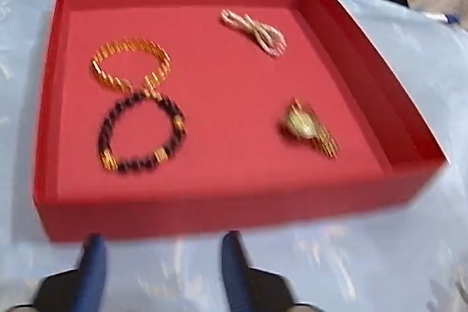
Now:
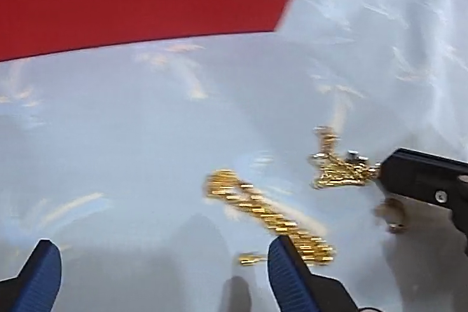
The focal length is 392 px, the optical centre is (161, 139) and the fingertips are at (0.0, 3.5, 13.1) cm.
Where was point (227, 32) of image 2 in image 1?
[369, 210]
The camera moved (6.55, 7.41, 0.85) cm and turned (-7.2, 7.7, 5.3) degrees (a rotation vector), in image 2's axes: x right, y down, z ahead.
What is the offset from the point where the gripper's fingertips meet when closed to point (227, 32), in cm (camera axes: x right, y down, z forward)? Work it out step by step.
Match in image 1: (369, 210)
Lens distortion: too large to triangulate
Estimated depth ≈ 23.8 cm
Right of the camera ≈ 4.1 cm
Down from the camera ≈ -6.8 cm
Offset = (right, down, depth) − fingertips = (4.1, -6.8, 23.8) − (0.0, 3.5, 13.1) = (4.1, -10.3, 10.7) cm
Between the fingers? no
